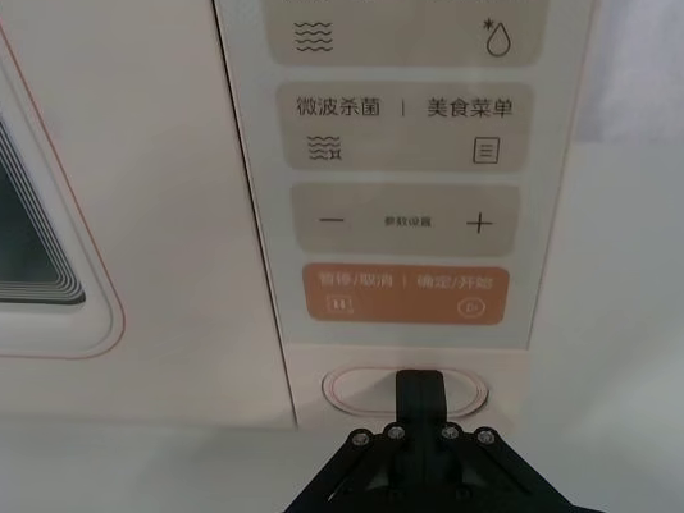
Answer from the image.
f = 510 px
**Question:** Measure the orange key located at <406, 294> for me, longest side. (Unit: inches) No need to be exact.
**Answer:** 2 in.

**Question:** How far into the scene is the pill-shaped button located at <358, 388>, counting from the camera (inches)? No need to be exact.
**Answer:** Maybe 7 in.

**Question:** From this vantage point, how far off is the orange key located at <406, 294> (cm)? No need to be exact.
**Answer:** About 15 cm from the camera.

